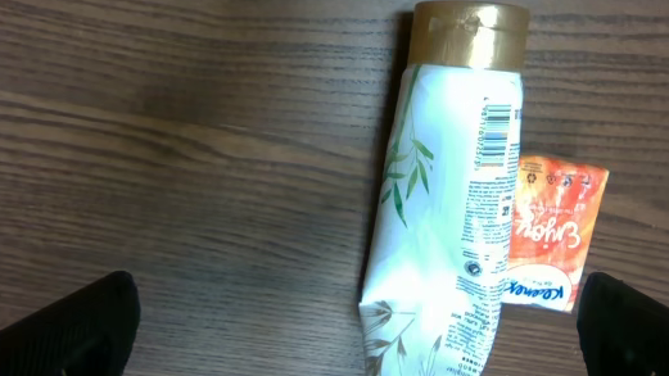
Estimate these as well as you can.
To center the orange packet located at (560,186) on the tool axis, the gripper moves 9.7 centimeters to the right and 2.8 centimeters down.
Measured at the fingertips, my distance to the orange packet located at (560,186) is 13.8 centimeters.
